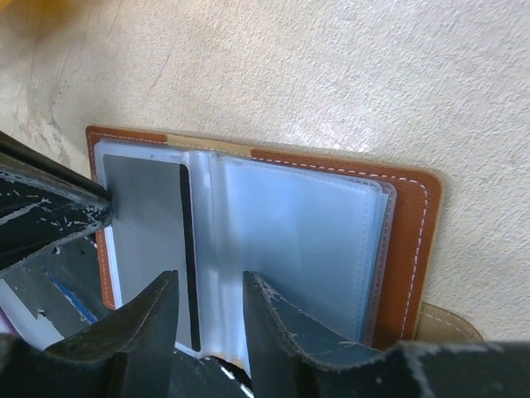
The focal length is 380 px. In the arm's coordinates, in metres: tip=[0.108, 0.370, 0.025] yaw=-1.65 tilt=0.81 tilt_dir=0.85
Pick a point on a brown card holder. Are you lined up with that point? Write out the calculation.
Brown card holder: pixel (416, 183)
Going straight down, the gripper lands at: (222, 274)
Gap right in the picture: about 0.063 m
Gap up in the picture: about 0.048 m
Picture right, in the arm's axes = (cos(yaw), sin(yaw)) = (cos(-1.65), sin(-1.65)) = (-0.079, -0.997)
Picture up, in the arm's axes = (-sin(yaw), cos(yaw)) = (0.997, -0.079)
Move = gap right * picture right + gap up * picture up = 0.063 * (-0.079, -0.997) + 0.048 * (0.997, -0.079) = (0.043, -0.067) m
New position = tip + move = (0.108, 0.370) + (0.043, -0.067) = (0.151, 0.303) m
Distance to move = sqrt(0.043^2 + (-0.067)^2) = 0.080 m
Lined up (within 0.02 m)? 0.080 >= 0.02, so no
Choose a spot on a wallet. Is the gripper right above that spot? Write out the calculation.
Wallet: pixel (319, 221)
Going straight down, the gripper lands at: (222, 274)
Gap right in the picture: about 0.038 m
Gap up in the picture: about 0.032 m
Picture right, in the arm's axes = (cos(yaw), sin(yaw)) = (cos(-1.65), sin(-1.65)) = (-0.079, -0.997)
Picture up, in the arm's axes = (-sin(yaw), cos(yaw)) = (0.997, -0.079)
Move = gap right * picture right + gap up * picture up = 0.038 * (-0.079, -0.997) + 0.032 * (0.997, -0.079) = (0.029, -0.040) m
New position = tip + move = (0.108, 0.370) + (0.029, -0.040) = (0.137, 0.330) m
Distance to move = sqrt(0.029^2 + (-0.040)^2) = 0.049 m
Lined up (within 0.02 m)? 0.049 >= 0.02, so no
